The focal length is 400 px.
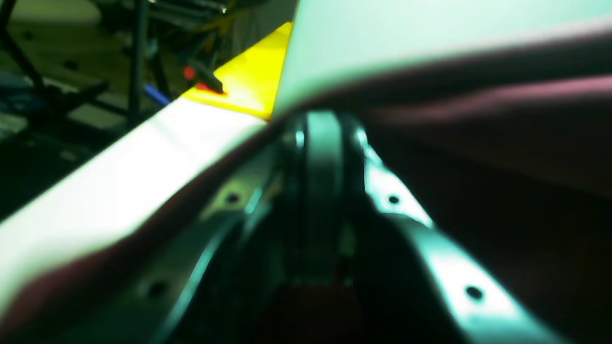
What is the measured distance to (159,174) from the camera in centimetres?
49.8

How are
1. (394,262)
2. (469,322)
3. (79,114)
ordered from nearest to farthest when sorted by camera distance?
1. (469,322)
2. (394,262)
3. (79,114)

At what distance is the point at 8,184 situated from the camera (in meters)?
0.74

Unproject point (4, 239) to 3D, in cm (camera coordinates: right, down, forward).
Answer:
(-27.1, 6.1, 36.5)

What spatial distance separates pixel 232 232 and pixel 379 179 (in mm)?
35

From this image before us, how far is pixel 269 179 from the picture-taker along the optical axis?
9.3 cm

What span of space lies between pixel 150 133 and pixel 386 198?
0.55 metres

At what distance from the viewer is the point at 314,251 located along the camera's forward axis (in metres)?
0.10

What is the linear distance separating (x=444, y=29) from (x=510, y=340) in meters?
0.58

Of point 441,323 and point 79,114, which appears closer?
point 441,323

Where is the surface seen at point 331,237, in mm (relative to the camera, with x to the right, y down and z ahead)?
(6, 16, 100)

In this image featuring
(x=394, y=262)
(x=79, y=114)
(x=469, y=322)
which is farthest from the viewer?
(x=79, y=114)

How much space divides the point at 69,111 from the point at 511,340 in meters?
1.15

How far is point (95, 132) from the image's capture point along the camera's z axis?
953mm

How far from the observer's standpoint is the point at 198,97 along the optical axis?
709 mm

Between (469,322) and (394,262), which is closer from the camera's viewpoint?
(469,322)

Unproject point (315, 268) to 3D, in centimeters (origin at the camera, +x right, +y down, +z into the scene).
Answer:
(0.3, 2.5, 10.3)

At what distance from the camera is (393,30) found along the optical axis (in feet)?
1.90

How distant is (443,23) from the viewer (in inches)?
21.86

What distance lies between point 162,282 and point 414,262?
41mm

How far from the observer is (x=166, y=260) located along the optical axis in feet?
0.22
